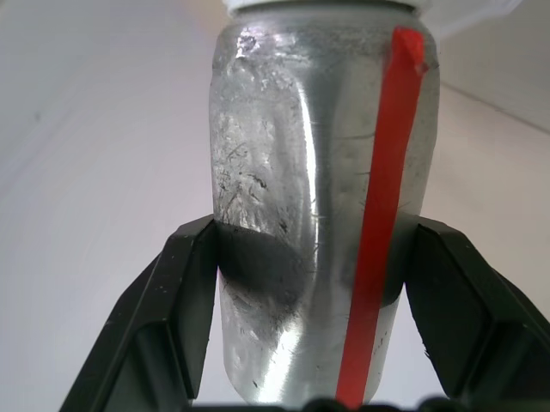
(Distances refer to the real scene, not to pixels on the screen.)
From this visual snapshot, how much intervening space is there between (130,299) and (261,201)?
0.106ft

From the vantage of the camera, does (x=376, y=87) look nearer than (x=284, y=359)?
Yes

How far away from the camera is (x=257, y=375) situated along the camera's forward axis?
93 millimetres

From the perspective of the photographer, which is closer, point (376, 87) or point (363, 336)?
point (376, 87)

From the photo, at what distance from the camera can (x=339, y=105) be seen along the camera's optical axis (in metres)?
0.06

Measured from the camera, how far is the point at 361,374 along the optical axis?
9.0 cm

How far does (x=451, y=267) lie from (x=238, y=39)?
0.06 metres

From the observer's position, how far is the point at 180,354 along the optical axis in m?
0.06

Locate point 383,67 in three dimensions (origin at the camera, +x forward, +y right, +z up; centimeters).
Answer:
(6.0, 1.9, 2.5)

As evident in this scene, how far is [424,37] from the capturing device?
6.2 centimetres

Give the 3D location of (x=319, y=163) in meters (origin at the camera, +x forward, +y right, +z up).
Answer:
(0.065, 0.009, 0.008)

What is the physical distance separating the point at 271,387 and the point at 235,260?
38mm

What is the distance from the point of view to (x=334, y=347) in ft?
0.27

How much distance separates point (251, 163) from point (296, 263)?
0.02m

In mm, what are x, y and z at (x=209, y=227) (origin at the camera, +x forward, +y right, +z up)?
(87, -17, -5)

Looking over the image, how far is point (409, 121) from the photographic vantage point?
65 millimetres

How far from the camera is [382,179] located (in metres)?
0.07

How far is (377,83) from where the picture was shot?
6.1cm
